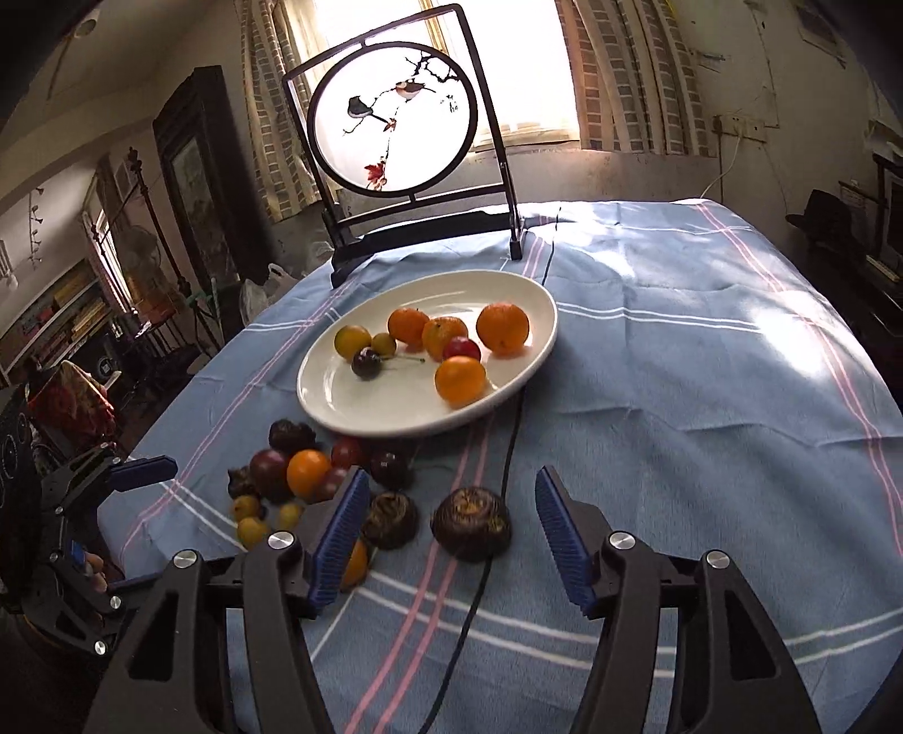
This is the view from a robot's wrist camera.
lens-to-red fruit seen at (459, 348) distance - 28.5 cm
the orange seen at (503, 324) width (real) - 4.5 cm
